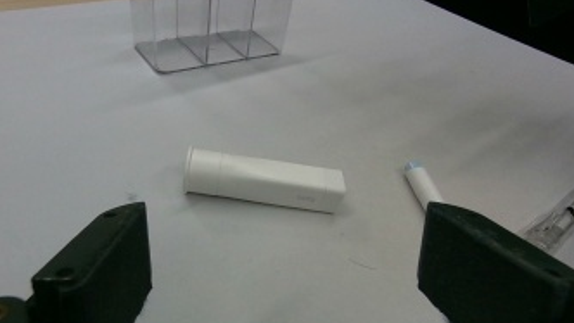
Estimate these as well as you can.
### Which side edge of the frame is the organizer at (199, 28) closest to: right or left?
Left

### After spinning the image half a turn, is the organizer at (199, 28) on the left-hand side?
No

